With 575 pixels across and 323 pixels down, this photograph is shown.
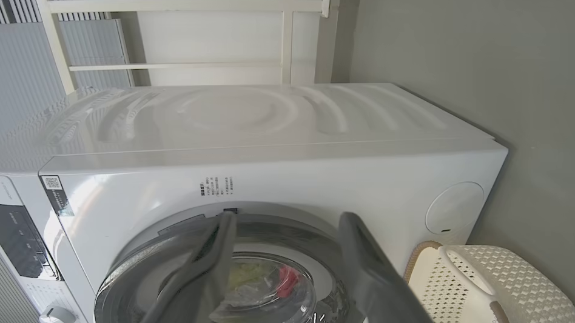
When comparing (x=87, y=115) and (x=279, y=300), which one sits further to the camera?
(x=279, y=300)

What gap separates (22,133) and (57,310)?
304 millimetres

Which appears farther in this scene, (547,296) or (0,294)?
(0,294)

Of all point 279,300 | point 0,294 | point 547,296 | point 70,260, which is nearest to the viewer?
point 547,296

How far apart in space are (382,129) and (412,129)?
0.051 m

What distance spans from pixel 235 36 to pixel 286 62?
205 mm

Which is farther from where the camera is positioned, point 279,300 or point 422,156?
point 279,300

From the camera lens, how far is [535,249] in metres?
0.429

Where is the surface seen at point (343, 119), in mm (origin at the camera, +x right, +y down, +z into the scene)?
(98, -72, 524)

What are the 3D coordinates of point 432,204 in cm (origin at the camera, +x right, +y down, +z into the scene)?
(23.0, 7.0, 47.2)

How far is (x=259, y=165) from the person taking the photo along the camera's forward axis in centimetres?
38.6

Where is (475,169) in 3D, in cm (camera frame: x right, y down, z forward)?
(28.5, 1.3, 45.1)

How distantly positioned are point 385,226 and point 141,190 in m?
0.372

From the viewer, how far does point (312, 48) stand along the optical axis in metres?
1.148

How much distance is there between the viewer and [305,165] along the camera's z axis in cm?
39.7

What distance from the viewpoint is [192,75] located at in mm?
1101

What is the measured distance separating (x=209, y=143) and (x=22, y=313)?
181.1cm

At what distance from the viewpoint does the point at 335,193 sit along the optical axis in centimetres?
42.8

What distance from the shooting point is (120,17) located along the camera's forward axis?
97.8 cm

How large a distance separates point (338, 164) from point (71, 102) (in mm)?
538

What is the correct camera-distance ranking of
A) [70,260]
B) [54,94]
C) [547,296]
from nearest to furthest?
[547,296], [70,260], [54,94]

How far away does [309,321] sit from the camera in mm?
570

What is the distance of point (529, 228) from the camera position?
0.440 m
